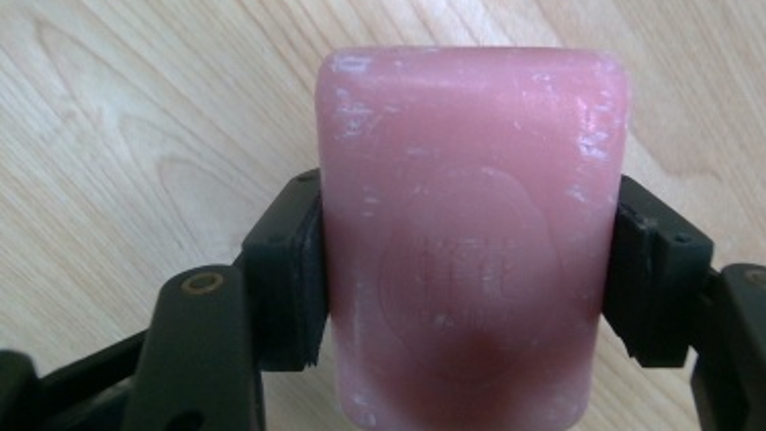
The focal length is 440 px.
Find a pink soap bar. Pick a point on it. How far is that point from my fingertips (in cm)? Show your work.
Where the fingertips would meet: at (467, 219), depth: about 11.2 cm
Pink soap bar: at (472, 133), depth: about 7.0 cm
Forward = object depth - fingertip depth = 7.0 - 11.2 = -4.2 cm
Right of the fingertips: about -0.2 cm
Down from the fingertips: about -1.7 cm
Distance = sqrt(forward^2 + right^2 + down^2) = sqrt((-4.2)^2 + (-0.2)^2 + (-1.7)^2) = 4.5 cm
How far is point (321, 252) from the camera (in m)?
0.081
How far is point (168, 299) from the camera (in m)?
0.065
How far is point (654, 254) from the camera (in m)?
0.074
